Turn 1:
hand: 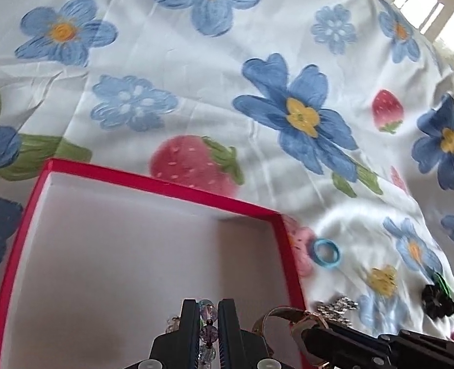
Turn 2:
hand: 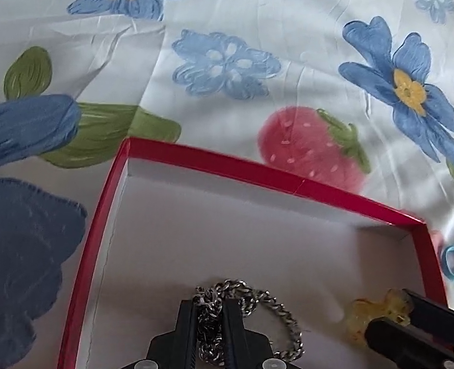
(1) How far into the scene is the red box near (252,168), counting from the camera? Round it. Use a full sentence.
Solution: The range from the camera to the red box near (252,168) is 16 centimetres.
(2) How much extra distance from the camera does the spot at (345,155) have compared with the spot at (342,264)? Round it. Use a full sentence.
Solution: The additional distance from the camera to the spot at (345,155), beyond the spot at (342,264), is 10 centimetres.
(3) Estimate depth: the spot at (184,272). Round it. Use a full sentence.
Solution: The distance from the camera to the spot at (184,272) is 14 centimetres.
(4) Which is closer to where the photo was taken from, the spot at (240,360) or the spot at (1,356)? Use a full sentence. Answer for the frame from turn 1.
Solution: For the spot at (240,360) versus the spot at (1,356), closer to the camera is the spot at (240,360).
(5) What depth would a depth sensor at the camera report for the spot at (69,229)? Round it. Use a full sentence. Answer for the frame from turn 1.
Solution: The distance from the camera to the spot at (69,229) is 20 centimetres.
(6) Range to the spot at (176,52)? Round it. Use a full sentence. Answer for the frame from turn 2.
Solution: The depth of the spot at (176,52) is 28 centimetres.
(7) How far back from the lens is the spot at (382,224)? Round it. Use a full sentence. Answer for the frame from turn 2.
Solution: As far as I can tell, the spot at (382,224) is 19 centimetres from the camera.
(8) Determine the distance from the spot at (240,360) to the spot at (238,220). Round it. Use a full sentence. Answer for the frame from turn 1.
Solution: Taking depth into account, the spot at (240,360) and the spot at (238,220) are 20 centimetres apart.
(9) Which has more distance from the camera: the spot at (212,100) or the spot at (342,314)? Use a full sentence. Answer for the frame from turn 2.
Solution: Between the spot at (342,314) and the spot at (212,100), the greater distance from the camera belongs to the spot at (212,100).
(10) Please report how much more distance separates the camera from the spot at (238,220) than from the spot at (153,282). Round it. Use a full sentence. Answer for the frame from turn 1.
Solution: The extra depth of the spot at (238,220) over the spot at (153,282) is 8 centimetres.
